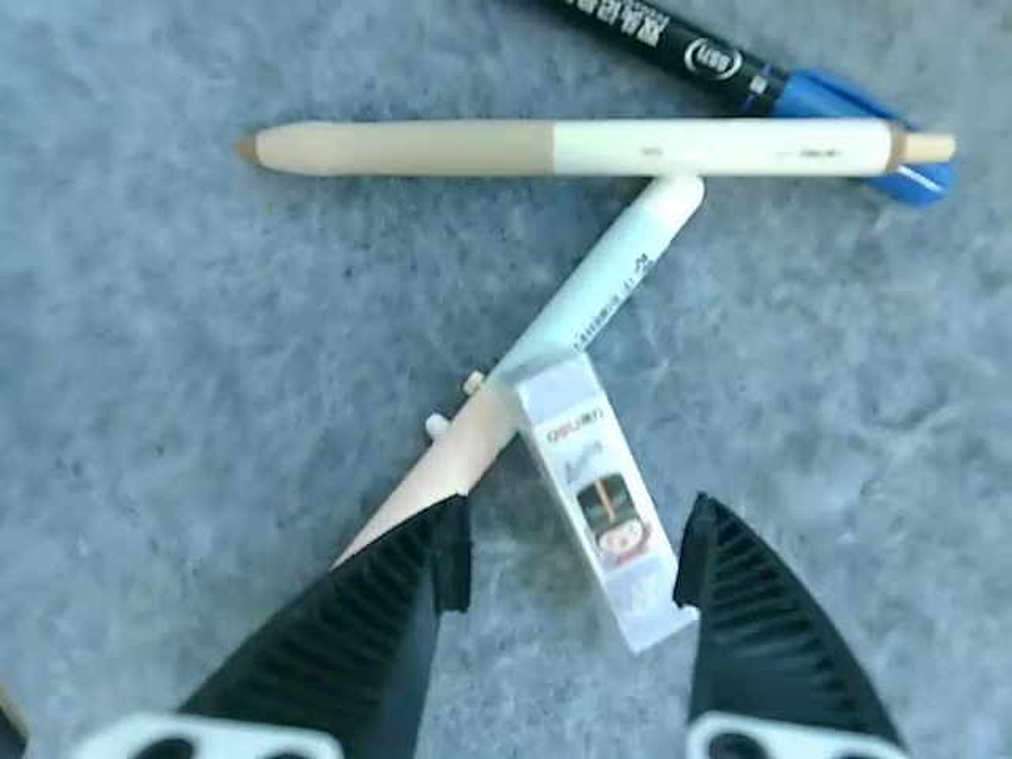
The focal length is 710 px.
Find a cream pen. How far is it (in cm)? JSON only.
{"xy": [546, 340], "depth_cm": 14.7}
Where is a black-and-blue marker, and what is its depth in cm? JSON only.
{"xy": [759, 64], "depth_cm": 14.8}
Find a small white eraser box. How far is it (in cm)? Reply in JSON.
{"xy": [609, 522], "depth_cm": 14.0}
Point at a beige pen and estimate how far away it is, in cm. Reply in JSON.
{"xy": [570, 147], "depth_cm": 14.4}
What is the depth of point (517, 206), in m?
0.16
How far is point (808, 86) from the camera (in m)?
0.15
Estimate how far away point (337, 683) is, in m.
0.09
